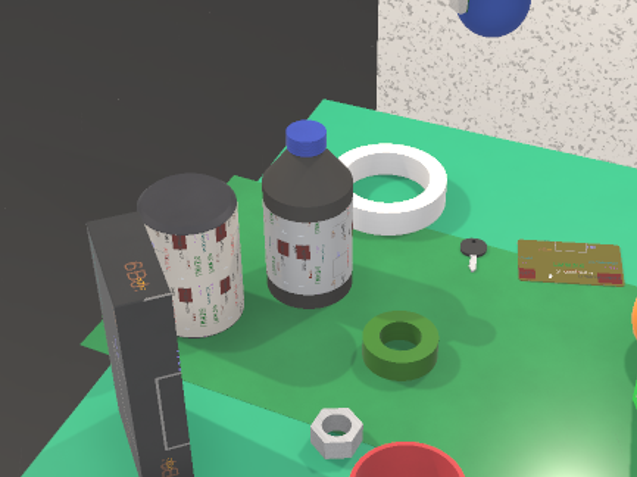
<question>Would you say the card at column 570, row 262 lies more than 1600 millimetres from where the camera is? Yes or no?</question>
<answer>no</answer>
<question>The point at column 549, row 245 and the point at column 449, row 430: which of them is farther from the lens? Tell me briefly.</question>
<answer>The point at column 549, row 245, it's more distant.</answer>
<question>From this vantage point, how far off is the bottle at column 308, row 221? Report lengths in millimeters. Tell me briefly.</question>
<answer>It's 893 millimetres away.</answer>
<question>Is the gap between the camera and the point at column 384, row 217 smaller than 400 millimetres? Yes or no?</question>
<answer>no</answer>
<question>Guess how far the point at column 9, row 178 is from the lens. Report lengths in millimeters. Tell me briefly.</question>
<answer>Approximately 2208 millimetres.</answer>
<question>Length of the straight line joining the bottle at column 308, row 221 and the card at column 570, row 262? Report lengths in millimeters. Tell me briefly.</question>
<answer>239 millimetres</answer>
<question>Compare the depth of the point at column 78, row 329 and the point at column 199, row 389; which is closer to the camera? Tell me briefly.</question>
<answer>Should be the point at column 199, row 389.</answer>
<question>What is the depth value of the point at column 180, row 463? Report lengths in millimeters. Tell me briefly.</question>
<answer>790 millimetres from the camera.</answer>
